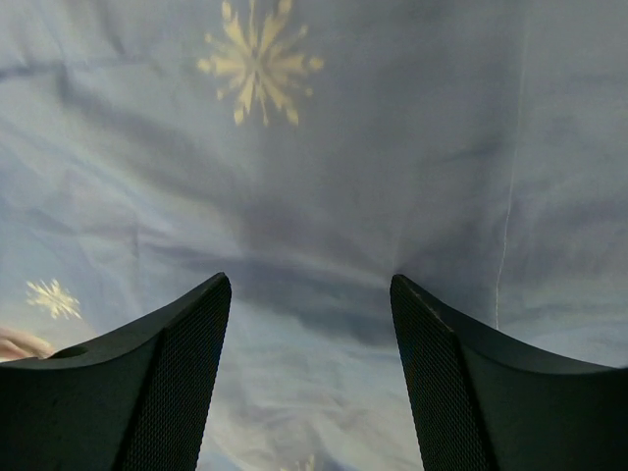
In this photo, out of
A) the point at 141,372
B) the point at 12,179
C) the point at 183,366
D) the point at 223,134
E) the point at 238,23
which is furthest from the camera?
the point at 12,179

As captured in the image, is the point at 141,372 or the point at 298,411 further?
the point at 298,411

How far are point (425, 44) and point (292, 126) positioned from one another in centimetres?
4.7

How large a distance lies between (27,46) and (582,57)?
0.184 m

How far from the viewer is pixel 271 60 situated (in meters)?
0.119

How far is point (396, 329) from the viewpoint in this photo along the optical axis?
14.0 cm

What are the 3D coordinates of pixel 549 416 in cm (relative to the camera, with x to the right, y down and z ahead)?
(3.2, 2.5, 5.3)

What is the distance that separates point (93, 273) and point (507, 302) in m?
0.191

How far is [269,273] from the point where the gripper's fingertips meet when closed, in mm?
19

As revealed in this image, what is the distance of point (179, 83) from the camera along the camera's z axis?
13.4cm

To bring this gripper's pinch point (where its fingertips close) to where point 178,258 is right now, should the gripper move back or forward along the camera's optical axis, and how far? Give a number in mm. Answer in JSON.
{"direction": "forward", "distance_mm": 21}

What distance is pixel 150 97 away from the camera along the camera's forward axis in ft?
0.458

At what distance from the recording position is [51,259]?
0.203m

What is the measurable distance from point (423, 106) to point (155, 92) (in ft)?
0.309

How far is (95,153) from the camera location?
158 mm

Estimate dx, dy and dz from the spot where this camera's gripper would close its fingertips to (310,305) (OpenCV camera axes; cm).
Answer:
(0.1, 1.2, 1.2)

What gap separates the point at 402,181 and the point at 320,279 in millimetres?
53

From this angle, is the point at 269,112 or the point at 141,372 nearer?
the point at 141,372

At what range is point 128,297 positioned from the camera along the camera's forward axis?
195 mm

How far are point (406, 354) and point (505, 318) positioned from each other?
0.131ft

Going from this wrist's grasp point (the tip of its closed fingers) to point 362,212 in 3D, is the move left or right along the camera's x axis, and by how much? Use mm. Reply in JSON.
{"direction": "right", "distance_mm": 19}

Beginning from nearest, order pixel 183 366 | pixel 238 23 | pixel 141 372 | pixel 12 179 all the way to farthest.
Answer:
pixel 141 372
pixel 183 366
pixel 238 23
pixel 12 179

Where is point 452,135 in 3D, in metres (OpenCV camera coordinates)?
(0.040, -0.029, 0.112)

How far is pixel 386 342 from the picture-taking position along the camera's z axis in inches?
6.22

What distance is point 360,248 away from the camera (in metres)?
0.141

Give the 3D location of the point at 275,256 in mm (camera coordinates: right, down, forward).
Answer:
(-16, 9, 155)

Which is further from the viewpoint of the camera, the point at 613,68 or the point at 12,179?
the point at 12,179
